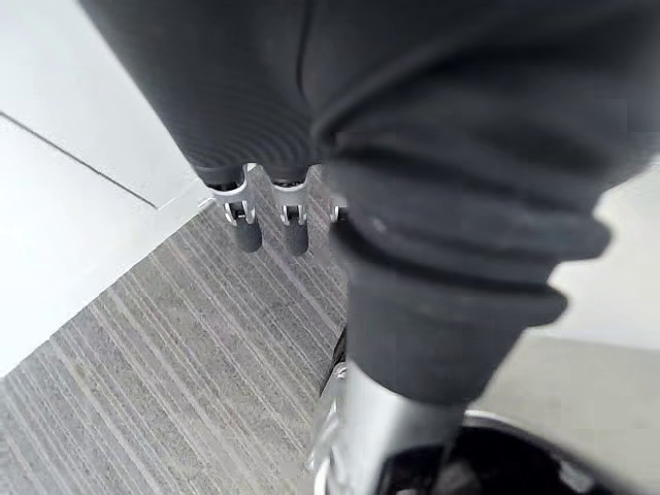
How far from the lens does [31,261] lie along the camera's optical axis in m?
0.465

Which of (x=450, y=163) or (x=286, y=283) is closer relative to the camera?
(x=450, y=163)

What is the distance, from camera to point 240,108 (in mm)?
69

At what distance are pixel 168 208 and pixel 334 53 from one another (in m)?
0.663

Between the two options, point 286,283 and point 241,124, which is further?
point 286,283

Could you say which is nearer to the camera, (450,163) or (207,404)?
(450,163)

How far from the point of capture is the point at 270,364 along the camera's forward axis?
22.83 inches

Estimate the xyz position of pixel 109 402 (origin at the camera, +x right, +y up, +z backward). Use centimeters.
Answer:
(-42.6, -26.8, -57.4)

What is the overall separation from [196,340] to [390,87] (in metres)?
0.631

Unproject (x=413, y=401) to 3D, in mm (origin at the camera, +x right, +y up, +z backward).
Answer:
(16, -32, -69)

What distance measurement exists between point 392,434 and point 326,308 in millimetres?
520

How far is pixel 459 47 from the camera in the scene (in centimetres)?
4.6

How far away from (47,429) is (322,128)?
81.4 cm

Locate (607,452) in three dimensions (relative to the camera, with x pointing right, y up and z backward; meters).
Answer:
(0.134, -0.098, -0.157)

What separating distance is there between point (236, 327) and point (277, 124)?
1.870 ft

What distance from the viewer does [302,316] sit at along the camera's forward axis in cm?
59.0

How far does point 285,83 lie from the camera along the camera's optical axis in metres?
0.058

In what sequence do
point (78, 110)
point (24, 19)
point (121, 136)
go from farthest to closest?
point (121, 136) → point (78, 110) → point (24, 19)

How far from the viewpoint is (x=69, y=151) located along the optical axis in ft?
1.185

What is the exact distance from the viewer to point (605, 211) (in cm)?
24.0

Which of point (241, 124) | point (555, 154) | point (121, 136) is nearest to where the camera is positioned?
point (555, 154)

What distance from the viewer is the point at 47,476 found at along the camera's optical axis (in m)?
0.557

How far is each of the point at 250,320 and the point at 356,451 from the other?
52.9 cm
